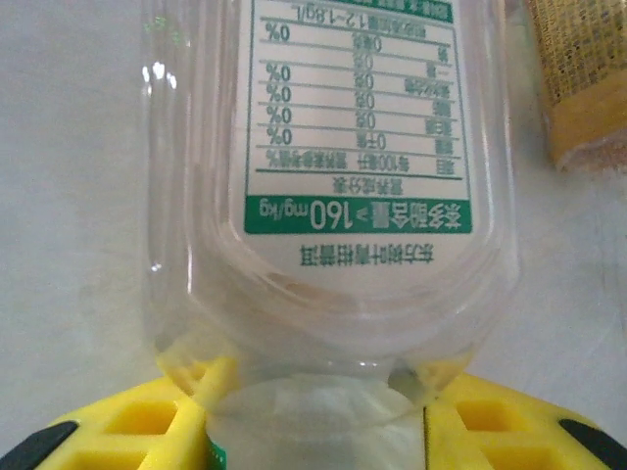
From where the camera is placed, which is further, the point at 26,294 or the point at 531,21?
the point at 531,21

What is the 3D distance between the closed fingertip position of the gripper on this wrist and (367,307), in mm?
26

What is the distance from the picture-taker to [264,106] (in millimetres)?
104

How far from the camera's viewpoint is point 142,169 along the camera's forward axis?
103 mm

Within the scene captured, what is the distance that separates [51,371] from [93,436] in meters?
0.044

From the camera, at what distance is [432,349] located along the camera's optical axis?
114 millimetres

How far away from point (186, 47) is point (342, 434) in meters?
0.105

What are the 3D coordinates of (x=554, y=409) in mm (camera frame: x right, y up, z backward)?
(42, -30, -65)

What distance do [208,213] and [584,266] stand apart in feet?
0.418

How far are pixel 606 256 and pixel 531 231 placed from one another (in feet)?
0.107

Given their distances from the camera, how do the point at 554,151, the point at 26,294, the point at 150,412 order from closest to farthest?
the point at 150,412 → the point at 26,294 → the point at 554,151

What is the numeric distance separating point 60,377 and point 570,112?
0.151m

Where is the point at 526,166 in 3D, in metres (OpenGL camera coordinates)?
(0.075, 0.024, -0.132)

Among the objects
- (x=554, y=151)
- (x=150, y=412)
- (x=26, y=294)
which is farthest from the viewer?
(x=554, y=151)

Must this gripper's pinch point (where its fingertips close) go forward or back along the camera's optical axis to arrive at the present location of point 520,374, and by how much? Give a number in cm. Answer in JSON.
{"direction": "forward", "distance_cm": 3.0}

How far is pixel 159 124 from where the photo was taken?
105 mm

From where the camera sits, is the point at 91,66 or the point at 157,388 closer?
the point at 157,388

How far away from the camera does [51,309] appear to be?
9.4 centimetres

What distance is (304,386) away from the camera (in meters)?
0.066

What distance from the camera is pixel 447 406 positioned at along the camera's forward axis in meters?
0.068

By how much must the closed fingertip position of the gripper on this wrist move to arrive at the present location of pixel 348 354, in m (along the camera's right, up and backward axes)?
(0.009, 0.003, -0.011)

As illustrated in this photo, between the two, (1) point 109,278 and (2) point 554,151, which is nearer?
(1) point 109,278

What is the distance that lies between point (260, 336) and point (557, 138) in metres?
0.105

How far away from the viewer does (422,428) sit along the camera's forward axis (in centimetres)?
6.2

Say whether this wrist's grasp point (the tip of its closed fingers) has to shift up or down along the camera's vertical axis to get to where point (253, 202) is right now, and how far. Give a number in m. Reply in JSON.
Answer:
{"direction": "up", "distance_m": 0.044}

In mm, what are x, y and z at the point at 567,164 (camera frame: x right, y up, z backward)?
(85, 24, -126)

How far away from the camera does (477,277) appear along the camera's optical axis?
0.121 meters
